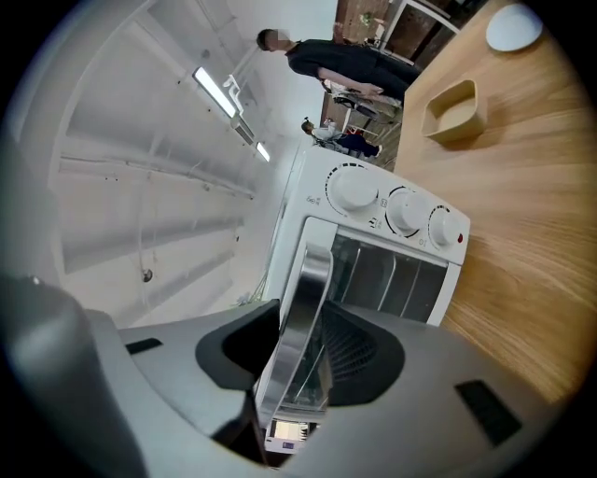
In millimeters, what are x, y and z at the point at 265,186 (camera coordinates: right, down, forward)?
(-1510, -2024, 5676)

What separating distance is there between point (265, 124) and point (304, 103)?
153.5cm

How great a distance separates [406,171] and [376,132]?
3.52m

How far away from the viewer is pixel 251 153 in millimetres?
4382

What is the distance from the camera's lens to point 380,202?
0.10 meters

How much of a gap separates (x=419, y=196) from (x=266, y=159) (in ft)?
17.16

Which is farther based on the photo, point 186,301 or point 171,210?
point 186,301

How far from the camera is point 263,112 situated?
11.498ft

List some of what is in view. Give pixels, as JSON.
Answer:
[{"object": "glass door", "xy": [387, 275]}]

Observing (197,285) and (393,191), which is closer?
(393,191)

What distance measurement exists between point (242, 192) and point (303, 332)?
17.246ft

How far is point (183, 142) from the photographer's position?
6.031ft

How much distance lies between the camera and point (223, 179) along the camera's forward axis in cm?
347.3

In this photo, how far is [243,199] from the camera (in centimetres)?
535.6

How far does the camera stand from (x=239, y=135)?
10.892 ft

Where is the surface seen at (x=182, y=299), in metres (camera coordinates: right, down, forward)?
(-3.402, 1.862, 3.121)

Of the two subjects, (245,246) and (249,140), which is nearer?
(249,140)

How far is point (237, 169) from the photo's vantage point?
4014 mm
